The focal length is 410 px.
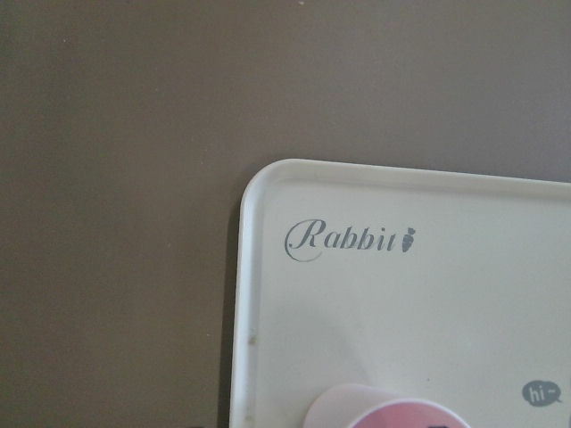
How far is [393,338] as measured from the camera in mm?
262

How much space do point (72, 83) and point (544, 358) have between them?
0.35 meters

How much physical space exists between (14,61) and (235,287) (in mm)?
197

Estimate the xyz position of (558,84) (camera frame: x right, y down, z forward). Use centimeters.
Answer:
(21.2, -10.3, 32.2)

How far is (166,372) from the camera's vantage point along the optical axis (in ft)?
0.78

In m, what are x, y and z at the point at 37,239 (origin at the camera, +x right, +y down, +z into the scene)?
(-0.144, 0.013, 0.240)

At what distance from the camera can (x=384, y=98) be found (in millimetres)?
295

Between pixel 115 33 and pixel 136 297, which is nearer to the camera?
pixel 136 297

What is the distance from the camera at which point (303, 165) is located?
266mm

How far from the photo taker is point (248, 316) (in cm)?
24.9

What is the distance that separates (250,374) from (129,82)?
198 millimetres

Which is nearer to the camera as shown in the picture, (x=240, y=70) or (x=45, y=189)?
(x=45, y=189)

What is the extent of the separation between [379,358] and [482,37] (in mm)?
253

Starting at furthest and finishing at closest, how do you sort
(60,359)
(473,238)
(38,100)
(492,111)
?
(492,111) → (473,238) → (38,100) → (60,359)

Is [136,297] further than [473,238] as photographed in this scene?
No

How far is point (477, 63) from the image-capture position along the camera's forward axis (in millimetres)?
313

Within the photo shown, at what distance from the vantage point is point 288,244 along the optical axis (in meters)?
0.26

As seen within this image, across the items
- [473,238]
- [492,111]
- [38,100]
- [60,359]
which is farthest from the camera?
[492,111]

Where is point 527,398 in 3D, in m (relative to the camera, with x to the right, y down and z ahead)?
(0.157, 0.118, 0.269)

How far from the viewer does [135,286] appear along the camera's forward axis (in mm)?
244

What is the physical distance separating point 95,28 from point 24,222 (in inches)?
5.22

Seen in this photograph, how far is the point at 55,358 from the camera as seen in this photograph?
0.23 metres

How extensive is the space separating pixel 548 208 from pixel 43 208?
1.102 feet
